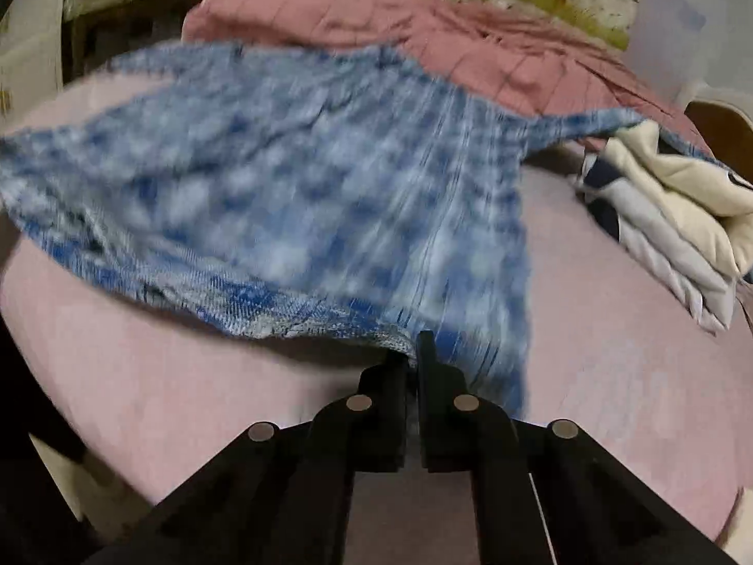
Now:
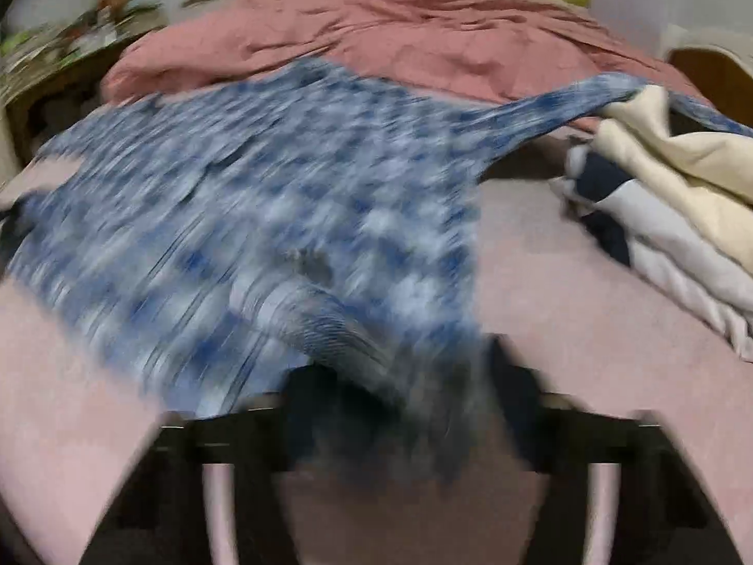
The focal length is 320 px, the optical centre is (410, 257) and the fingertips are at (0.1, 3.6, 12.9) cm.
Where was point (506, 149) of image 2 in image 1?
[541, 145]
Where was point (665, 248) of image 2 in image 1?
[641, 228]
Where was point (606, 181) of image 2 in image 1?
[605, 176]
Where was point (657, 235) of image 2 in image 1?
[636, 216]
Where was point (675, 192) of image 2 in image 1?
[653, 192]
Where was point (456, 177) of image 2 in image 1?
[505, 156]
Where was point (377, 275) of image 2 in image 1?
[454, 205]
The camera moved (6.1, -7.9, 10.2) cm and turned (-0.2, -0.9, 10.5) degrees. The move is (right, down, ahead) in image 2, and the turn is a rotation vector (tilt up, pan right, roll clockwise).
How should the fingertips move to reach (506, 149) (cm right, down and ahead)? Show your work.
Same point in image 1: (541, 145)
Lens distortion: too large to triangulate
Depth by eye ≈ 27.3 cm
Right of the camera ≈ 8.9 cm
Down from the camera ≈ -10.0 cm
Offset = (right, down, depth) - fingertips = (8.9, -10.0, 27.3) - (0.1, 3.6, 12.9) = (8.8, -13.6, 14.4) cm
Between the fingers? no
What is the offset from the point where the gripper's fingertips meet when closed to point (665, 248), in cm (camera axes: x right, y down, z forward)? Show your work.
Same point in image 1: (641, 228)
Lens distortion: too large to triangulate
Depth by eye ≈ 19.9 cm
Right of the camera ≈ 20.9 cm
Down from the camera ≈ -0.7 cm
Offset = (right, down, depth) - fingertips = (20.9, -0.7, 19.9) - (0.1, 3.6, 12.9) = (20.8, -4.3, 7.0) cm
Between the fingers? no
